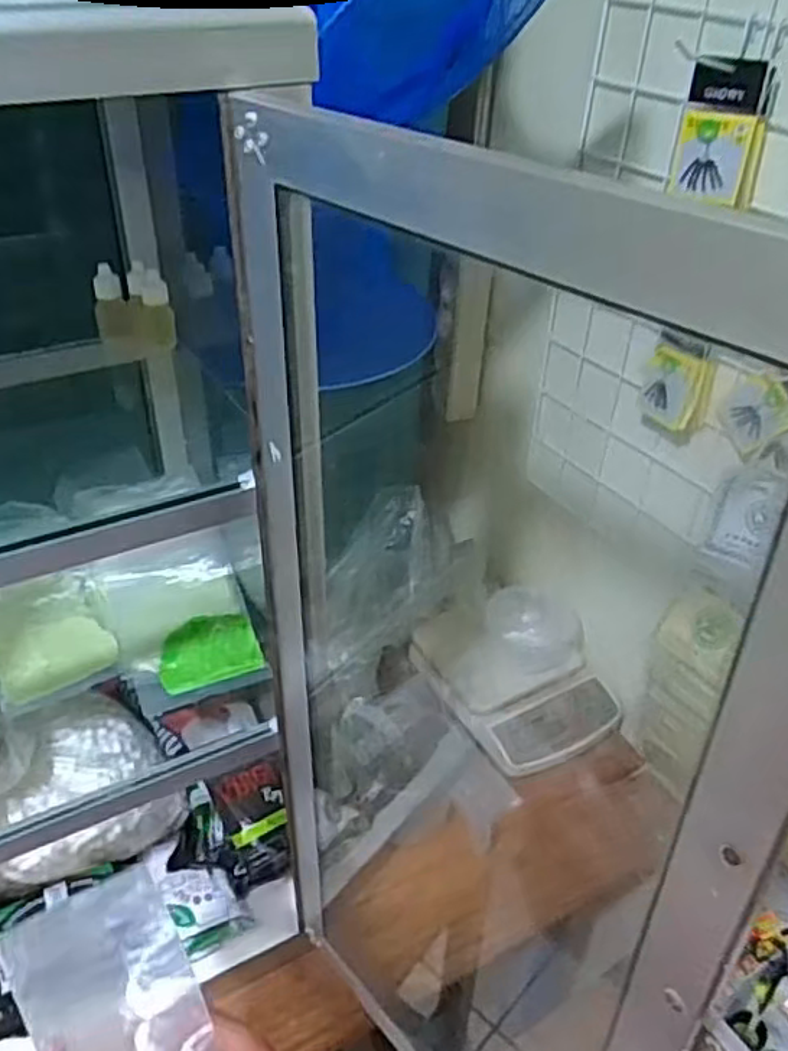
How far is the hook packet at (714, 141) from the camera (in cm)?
61.5
